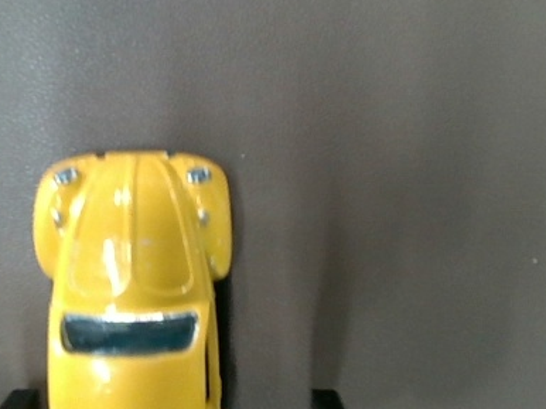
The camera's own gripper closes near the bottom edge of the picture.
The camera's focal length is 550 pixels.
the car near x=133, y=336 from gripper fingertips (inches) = 2.2
